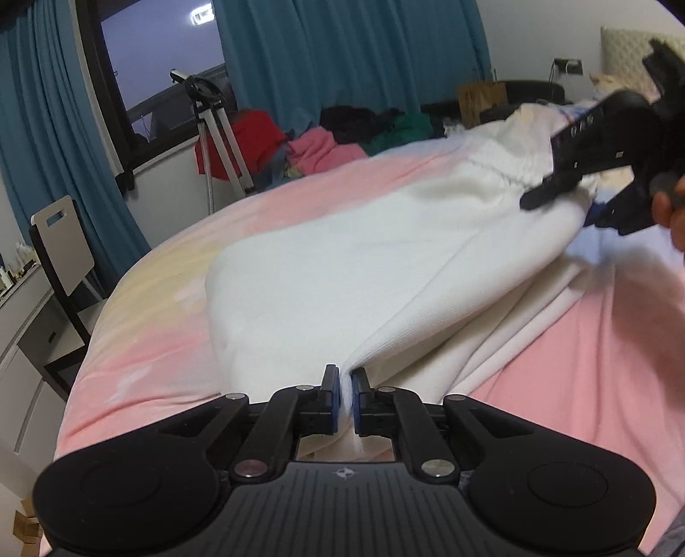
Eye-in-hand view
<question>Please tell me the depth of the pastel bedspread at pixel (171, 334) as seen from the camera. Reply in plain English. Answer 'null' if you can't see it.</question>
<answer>The pastel bedspread at pixel (171, 334) sits about 0.38 m away.</answer>
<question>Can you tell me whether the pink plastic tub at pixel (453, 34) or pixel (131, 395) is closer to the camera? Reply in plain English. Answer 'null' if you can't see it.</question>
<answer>null</answer>
